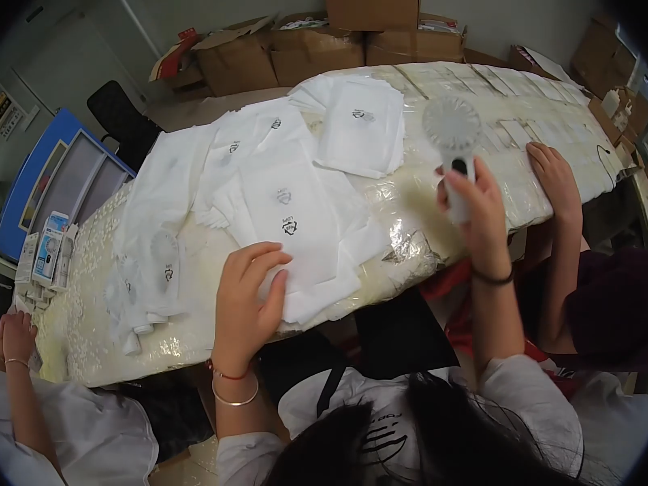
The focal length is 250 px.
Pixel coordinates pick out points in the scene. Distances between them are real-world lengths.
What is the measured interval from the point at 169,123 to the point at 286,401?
2655mm

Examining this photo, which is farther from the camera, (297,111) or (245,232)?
(297,111)

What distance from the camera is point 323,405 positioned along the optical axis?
1.208 ft

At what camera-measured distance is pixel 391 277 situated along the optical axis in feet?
0.945

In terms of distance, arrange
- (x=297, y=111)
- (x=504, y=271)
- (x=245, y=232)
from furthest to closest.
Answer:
(x=297, y=111) > (x=245, y=232) > (x=504, y=271)

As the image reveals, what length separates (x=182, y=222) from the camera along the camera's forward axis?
1.165 ft

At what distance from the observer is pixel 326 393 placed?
15.46 inches

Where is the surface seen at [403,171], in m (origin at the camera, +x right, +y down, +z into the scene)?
(0.113, -0.102, 0.329)

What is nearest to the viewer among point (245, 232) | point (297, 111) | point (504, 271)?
point (504, 271)

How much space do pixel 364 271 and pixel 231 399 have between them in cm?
23.5

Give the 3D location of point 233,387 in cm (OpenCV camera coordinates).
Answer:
(-10.7, 17.2, 24.7)

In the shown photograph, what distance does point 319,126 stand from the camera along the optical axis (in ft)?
1.265

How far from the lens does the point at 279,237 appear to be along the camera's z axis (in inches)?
12.49

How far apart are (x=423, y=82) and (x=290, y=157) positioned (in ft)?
1.118

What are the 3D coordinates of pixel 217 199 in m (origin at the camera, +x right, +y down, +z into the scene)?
(-0.162, -0.068, 0.351)

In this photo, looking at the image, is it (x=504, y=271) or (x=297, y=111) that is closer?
(x=504, y=271)

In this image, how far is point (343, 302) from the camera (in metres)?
0.297

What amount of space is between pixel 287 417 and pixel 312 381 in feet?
0.326

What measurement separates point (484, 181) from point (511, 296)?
147mm

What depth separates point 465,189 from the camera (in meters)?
0.219

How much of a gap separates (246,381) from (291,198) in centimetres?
24.4

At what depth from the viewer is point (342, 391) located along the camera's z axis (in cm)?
38.9
